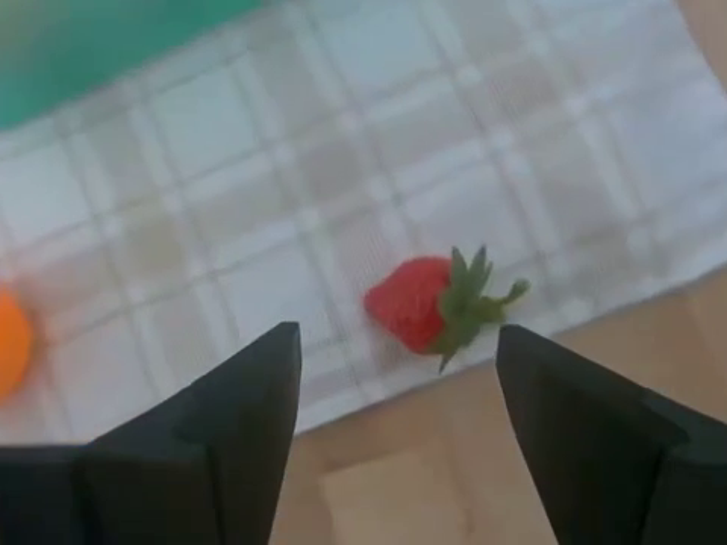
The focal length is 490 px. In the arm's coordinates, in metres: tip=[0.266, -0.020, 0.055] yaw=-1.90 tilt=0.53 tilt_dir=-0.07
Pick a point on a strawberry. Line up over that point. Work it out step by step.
Strawberry: at (435, 303)
Going straight down, the gripper lands at: (414, 352)
Offset right in the image ~ 0.007 m
Offset up in the image ~ 0.015 m
Image right, in the arm's axes = (cos(yaw), sin(yaw)) = (cos(-1.90), sin(-1.90)) = (-0.323, -0.946)
Image up, in the arm's axes = (-sin(yaw), cos(yaw)) = (0.946, -0.323)
Move = offset right * image right + offset up * image up = 0.007 * (-0.323, -0.946) + 0.015 * (0.946, -0.323) = (0.012, -0.011) m
Goal = tip + move = (0.266, -0.020) + (0.012, -0.011) = (0.278, -0.031) m
Length of the move = sqrt(0.012**2 + (-0.011)**2) = 0.016 m
Lined up before the move (within 0.02 m)? 0.016 < 0.02, so yes
